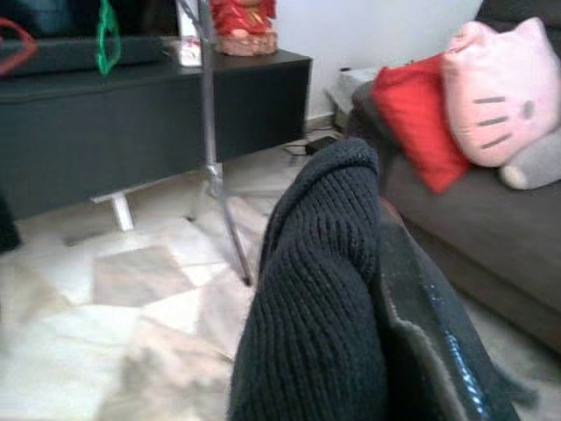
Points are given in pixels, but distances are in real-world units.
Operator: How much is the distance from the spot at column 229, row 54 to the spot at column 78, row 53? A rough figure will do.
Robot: Best guess: 490 millimeters.
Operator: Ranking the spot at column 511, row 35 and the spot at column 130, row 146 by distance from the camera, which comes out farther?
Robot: I'd go with the spot at column 130, row 146.
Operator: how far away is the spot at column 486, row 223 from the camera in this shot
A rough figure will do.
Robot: 871 millimeters, roughly.
